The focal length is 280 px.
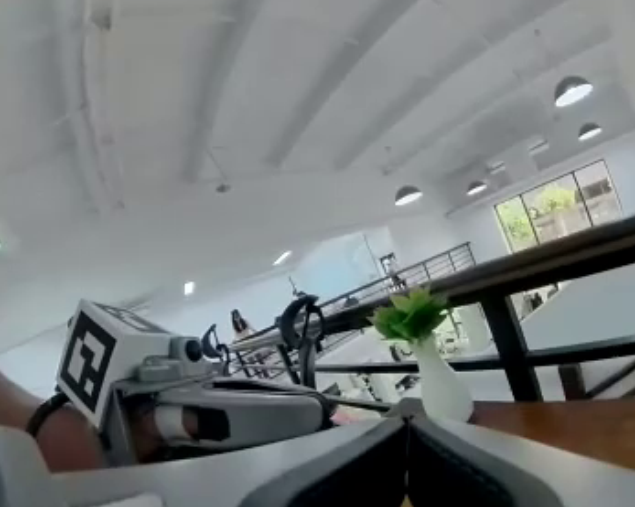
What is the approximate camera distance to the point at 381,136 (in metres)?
5.054

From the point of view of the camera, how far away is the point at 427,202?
629.6cm

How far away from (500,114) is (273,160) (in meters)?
4.692

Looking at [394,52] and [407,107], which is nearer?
[394,52]

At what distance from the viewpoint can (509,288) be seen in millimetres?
458

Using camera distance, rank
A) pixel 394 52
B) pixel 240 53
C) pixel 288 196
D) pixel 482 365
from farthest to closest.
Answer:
pixel 288 196, pixel 394 52, pixel 240 53, pixel 482 365

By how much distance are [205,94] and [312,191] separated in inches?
109.01

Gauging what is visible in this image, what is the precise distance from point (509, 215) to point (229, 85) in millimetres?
5955

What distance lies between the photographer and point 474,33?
3.028 meters

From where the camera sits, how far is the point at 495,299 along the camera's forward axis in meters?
0.495

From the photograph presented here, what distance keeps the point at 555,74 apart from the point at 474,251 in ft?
13.933

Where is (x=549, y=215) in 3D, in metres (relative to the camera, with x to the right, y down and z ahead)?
(5.112, -1.041, 4.796)

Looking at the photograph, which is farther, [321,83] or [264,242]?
[264,242]

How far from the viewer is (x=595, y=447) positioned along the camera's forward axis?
0.653ft

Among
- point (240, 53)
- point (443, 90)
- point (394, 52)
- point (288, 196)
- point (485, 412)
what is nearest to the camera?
point (485, 412)

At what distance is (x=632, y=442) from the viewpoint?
0.524 feet

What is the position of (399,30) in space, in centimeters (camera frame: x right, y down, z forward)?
(81.8, -284.1, 294.4)

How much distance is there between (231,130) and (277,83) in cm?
100.2

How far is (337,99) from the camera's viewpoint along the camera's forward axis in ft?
13.501

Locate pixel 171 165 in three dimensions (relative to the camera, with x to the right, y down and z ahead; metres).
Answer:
(-2.274, -1.335, 4.269)

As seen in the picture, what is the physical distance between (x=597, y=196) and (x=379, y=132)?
499.7cm

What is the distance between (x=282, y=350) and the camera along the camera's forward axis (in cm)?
177.0
